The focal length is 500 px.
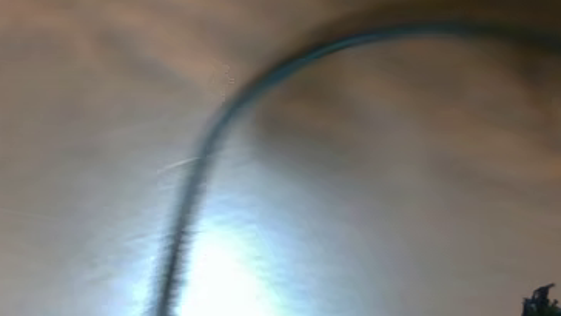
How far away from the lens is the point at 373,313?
174 mm

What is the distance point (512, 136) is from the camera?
0.524 feet

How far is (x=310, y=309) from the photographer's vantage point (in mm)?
178

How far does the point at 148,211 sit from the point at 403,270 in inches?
3.66

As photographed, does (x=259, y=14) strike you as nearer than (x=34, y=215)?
Yes

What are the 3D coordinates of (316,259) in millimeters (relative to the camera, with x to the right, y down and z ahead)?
(13, 36, 175)

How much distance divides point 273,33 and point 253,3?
0.01 meters

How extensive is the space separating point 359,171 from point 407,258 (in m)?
0.03

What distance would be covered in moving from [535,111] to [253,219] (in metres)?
0.10

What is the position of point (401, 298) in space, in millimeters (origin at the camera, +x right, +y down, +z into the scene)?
(41, 48, 172)

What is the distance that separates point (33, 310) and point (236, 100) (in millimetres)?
123

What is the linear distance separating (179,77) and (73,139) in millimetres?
48

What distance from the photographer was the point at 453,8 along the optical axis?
15.7 centimetres

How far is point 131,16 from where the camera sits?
0.569 ft

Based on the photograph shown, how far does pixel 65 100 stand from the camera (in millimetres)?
182

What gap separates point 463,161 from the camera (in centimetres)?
16.3

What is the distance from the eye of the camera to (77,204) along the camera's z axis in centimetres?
18.7

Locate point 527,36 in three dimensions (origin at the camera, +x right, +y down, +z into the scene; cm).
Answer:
(7.4, -3.6, 15.5)

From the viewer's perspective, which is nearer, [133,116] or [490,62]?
[490,62]

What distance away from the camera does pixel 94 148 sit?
7.19 inches

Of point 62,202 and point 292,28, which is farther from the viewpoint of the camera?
point 62,202
